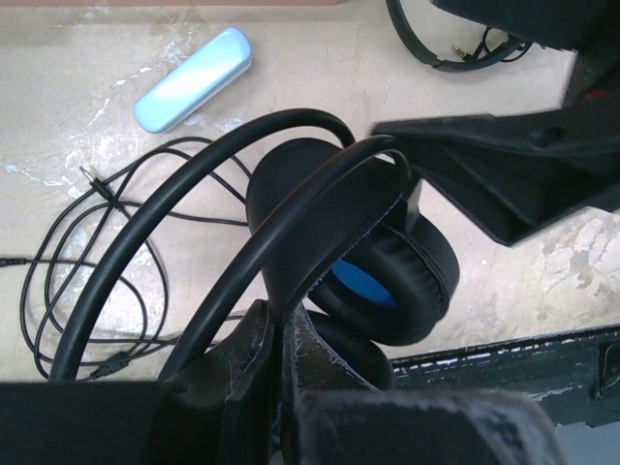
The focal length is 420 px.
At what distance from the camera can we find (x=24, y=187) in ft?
1.110

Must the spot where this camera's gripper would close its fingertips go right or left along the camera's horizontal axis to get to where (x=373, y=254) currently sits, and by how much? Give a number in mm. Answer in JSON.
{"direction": "right", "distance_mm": 42}

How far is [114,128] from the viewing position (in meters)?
0.344

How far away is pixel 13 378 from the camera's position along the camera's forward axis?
36.8 centimetres

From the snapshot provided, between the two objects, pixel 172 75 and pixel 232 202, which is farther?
pixel 232 202

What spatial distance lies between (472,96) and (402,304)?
0.271 metres

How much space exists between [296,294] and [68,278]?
0.313 metres

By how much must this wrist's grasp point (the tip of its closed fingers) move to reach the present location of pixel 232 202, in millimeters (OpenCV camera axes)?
(-60, -53, 231)

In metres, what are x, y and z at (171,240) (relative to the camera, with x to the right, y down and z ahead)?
(-0.125, 0.007, 0.373)

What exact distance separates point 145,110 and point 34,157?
109mm

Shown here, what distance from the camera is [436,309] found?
0.225m

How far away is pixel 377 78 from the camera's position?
38.4 cm

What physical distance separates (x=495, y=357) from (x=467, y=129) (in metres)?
0.394

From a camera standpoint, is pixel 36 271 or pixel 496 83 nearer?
pixel 36 271

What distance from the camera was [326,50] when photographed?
0.369 m

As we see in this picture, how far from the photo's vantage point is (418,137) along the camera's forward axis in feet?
0.563

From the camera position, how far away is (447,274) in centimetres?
22.2

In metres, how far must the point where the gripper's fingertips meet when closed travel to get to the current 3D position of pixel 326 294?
0.114

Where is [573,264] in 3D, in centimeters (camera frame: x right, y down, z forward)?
(30.0, 3.7, 47.5)

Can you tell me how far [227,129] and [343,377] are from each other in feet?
1.043

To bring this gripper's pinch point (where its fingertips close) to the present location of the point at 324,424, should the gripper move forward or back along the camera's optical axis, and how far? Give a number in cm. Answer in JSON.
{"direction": "back", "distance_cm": 11.6}

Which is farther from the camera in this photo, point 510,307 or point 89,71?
point 510,307

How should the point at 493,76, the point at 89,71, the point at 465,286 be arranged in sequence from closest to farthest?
the point at 89,71 → the point at 493,76 → the point at 465,286

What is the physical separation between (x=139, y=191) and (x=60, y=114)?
0.280 feet

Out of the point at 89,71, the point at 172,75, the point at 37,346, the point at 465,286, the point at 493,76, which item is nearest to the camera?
the point at 172,75

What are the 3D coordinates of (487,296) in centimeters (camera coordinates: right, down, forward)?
(19.5, 7.1, 45.9)

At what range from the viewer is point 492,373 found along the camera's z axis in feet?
1.559
